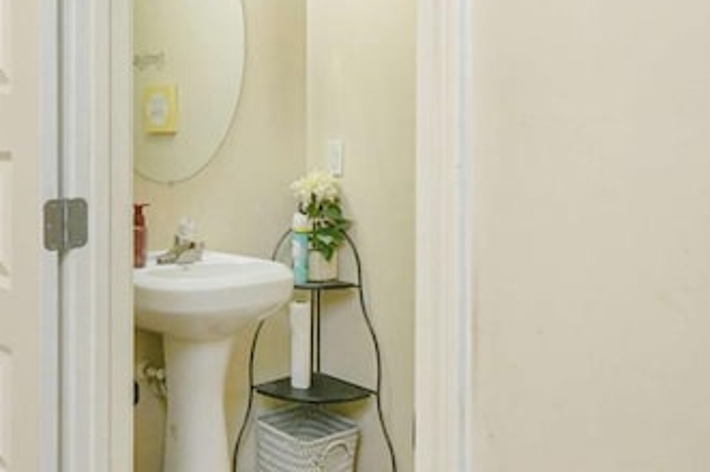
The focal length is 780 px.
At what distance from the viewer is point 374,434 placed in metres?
2.67

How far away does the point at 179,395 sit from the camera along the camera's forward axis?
7.18 feet

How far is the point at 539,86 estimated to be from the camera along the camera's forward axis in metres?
0.76

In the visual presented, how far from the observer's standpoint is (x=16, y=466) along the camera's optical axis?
55.7 inches

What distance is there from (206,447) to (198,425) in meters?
0.06

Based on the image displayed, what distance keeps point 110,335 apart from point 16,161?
1.27 ft

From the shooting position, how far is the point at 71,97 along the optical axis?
1384 mm

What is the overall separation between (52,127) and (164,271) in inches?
33.4

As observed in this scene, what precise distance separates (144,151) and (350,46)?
78cm

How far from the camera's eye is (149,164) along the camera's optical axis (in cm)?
228

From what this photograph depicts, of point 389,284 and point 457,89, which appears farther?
point 389,284

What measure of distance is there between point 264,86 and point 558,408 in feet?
6.47

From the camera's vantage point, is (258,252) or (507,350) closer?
(507,350)

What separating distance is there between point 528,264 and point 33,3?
99 cm

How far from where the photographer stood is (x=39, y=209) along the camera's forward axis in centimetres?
134

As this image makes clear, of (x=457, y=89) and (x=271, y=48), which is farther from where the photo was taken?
(x=271, y=48)

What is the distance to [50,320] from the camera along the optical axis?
1374 millimetres

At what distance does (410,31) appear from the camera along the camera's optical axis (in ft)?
7.88

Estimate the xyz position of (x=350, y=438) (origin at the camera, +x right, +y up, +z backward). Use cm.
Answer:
(-3, -65, -262)

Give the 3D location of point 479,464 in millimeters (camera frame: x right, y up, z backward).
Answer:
(120, -226, -836)

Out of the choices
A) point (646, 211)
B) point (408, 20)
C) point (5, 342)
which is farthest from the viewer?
point (408, 20)

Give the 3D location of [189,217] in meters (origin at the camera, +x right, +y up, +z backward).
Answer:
(-0.52, 0.06, -2.39)

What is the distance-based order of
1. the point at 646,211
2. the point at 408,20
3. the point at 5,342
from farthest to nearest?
the point at 408,20
the point at 5,342
the point at 646,211
